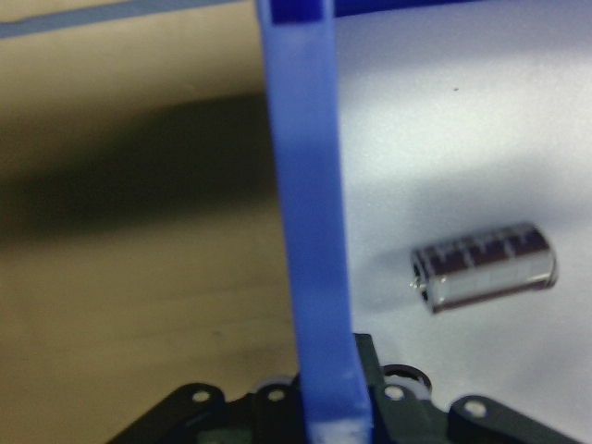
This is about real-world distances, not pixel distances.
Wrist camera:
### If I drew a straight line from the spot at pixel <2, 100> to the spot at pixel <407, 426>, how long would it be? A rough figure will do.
around 9 in

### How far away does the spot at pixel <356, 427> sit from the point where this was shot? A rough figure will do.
around 4 in

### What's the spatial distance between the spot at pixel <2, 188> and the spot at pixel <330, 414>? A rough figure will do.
around 8 in

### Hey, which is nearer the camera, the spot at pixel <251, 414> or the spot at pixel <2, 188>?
the spot at pixel <251, 414>

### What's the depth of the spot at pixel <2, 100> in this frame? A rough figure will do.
around 8 in

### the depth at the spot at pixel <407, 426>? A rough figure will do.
around 4 in

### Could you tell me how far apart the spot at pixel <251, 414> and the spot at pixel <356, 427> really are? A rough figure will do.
around 1 in

